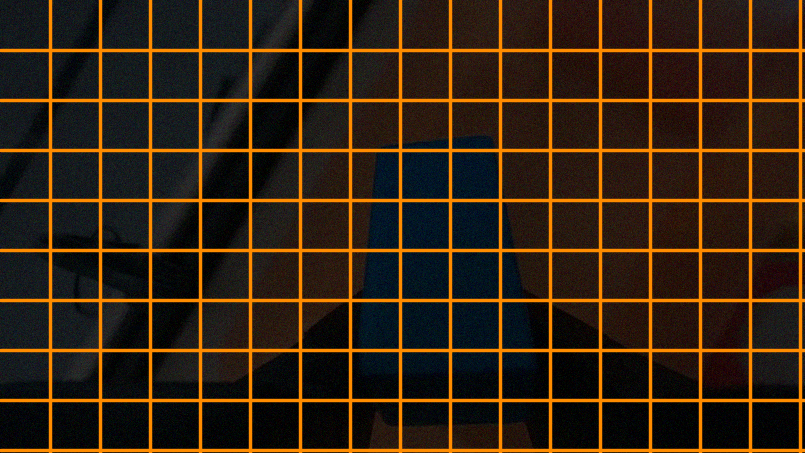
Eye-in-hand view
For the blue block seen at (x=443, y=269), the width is 3.0 cm.
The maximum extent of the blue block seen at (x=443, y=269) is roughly 6.5 cm.
